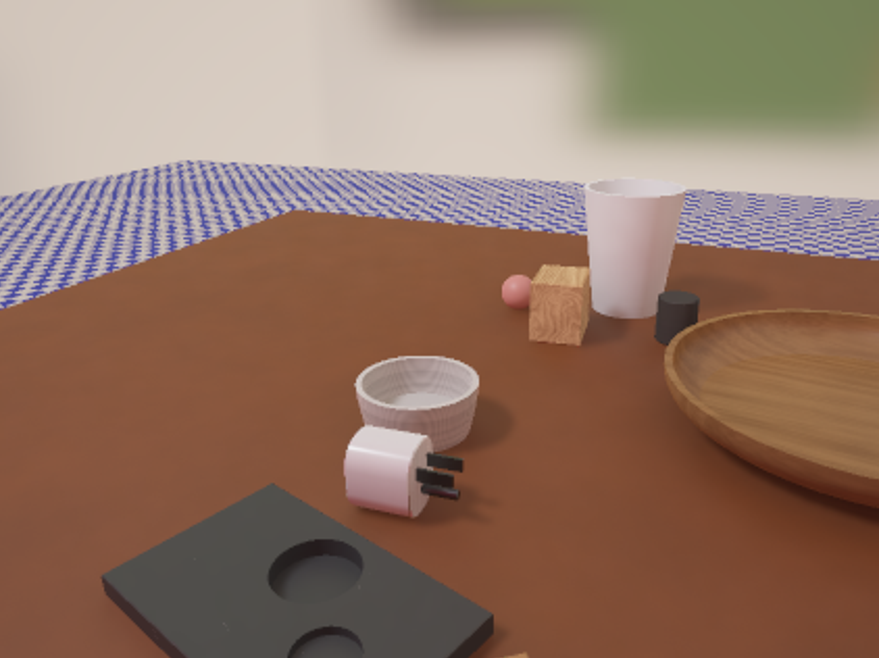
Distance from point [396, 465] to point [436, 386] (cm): 11
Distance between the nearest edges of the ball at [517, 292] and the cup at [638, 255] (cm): 4
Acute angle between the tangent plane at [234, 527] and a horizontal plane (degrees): 0
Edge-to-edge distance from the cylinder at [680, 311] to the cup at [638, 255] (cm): 3
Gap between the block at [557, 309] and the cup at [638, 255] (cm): 2
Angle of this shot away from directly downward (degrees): 68
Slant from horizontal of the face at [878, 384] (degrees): 0
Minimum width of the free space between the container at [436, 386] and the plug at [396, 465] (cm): 2
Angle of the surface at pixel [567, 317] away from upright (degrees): 0
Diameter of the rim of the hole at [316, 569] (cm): 4
